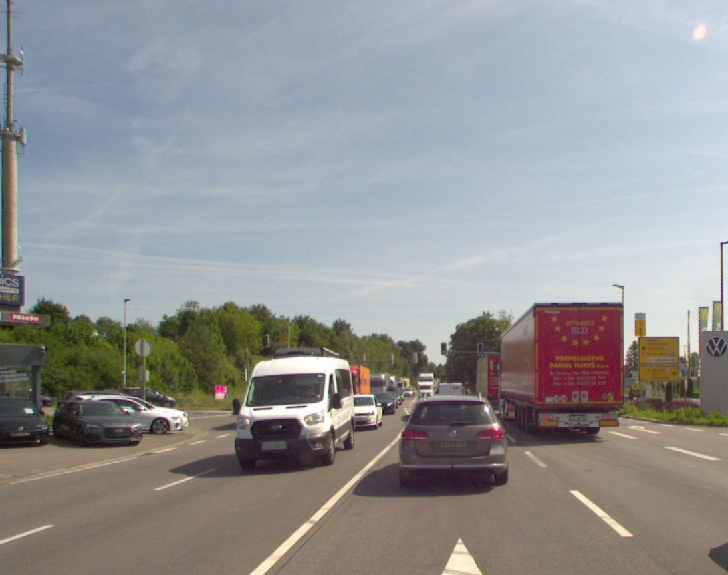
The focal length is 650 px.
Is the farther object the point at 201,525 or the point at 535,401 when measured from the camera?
the point at 535,401

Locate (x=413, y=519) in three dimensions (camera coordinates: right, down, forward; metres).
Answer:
(0.59, 2.65, 7.19)

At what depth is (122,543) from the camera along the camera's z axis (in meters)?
7.07

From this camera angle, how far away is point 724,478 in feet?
31.2

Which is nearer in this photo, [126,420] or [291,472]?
[291,472]

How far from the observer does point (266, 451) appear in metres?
13.7

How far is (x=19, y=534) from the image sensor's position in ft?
26.1

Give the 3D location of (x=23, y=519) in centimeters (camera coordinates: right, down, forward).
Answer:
(-458, 315, 908)

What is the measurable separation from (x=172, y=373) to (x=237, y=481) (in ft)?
172

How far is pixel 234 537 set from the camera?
270 inches

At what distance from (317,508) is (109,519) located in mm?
2705

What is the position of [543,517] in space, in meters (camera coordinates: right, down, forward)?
(2.10, 2.63, 7.09)

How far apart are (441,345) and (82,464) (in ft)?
177

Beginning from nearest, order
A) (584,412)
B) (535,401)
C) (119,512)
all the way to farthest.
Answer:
(119,512), (535,401), (584,412)

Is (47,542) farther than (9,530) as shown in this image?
No

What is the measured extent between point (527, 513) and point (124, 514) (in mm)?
5604

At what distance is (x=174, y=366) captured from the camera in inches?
2507

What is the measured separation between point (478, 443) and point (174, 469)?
8.17 metres

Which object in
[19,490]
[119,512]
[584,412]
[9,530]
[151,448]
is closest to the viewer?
[9,530]

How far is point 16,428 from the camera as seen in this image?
67.9ft

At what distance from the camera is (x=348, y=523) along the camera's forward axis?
7193mm

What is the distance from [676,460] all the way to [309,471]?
7478 mm

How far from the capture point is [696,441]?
16197mm
